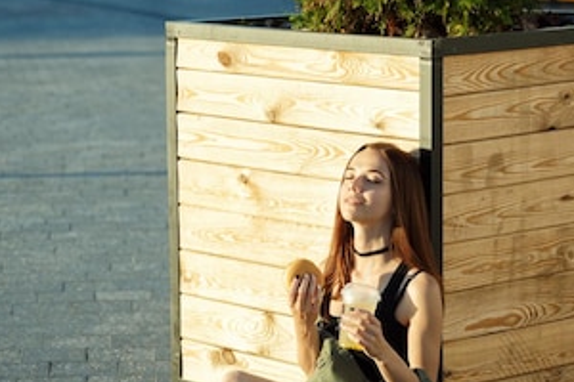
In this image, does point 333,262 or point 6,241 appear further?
point 6,241

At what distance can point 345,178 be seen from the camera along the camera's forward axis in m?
5.22

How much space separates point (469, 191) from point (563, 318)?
575mm

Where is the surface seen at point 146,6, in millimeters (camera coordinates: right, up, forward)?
(-1694, 2224, 23419)

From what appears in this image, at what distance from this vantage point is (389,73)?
5.37 meters

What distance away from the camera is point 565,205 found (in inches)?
223

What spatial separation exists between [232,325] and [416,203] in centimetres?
98

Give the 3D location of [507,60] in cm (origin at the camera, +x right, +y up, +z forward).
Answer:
(62, 37, 544)

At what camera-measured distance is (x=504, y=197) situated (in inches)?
217

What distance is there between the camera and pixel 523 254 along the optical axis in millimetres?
5583

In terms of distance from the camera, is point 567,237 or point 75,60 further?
point 75,60

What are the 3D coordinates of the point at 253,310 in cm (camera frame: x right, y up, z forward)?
(-10, -36, 587)

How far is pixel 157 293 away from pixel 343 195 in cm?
279

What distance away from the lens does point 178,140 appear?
19.7 ft

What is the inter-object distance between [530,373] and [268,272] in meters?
0.83

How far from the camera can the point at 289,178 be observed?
5.69 m

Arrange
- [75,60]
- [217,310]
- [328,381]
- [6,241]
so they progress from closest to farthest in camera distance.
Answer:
1. [328,381]
2. [217,310]
3. [6,241]
4. [75,60]

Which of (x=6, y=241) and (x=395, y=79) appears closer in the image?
(x=395, y=79)

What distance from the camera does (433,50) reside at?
522cm

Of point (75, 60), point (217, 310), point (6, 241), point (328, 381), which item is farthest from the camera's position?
point (75, 60)

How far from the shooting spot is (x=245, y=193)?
5.83 metres

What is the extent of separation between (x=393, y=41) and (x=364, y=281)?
0.66 meters

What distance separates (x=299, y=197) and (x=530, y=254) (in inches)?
27.2
